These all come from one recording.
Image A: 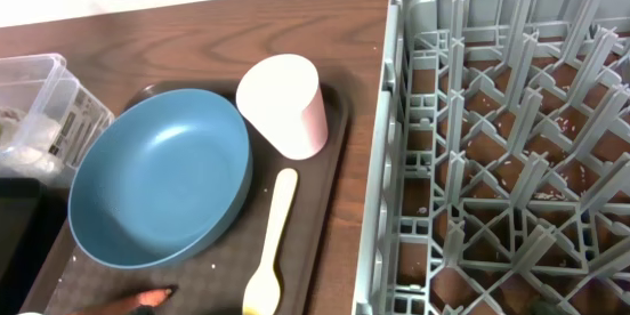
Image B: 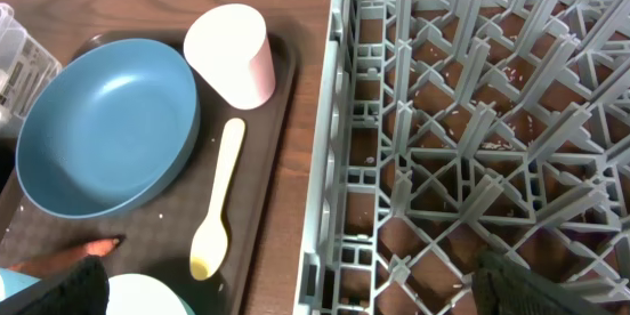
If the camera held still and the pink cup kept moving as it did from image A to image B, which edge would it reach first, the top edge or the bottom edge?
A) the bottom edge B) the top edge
B) the top edge

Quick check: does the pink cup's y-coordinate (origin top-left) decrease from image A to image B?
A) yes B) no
A) yes

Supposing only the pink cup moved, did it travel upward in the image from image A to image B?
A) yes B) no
A) yes

